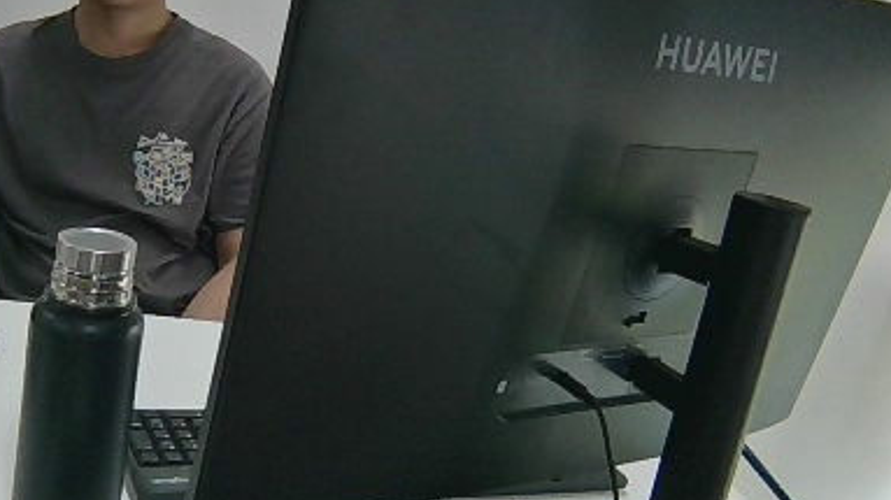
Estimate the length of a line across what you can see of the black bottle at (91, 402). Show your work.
True size ≈ 6.6 cm
Edge pixels: (24, 396), (131, 406)
Size in the image = √((131 − 24)² + (406 − 396)²) = 107 px
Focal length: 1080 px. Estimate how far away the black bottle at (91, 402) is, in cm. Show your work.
Distance = focal length × true size / size in the image = 1080 × 6.6 / 107 = 66.6 cm
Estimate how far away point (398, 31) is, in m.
0.474
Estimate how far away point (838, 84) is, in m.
0.663
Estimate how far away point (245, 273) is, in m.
0.493
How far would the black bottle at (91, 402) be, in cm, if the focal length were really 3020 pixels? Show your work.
Distance = focal length × true size / size in the image = 3020 × 6.6 / 107 = 186.3 cm
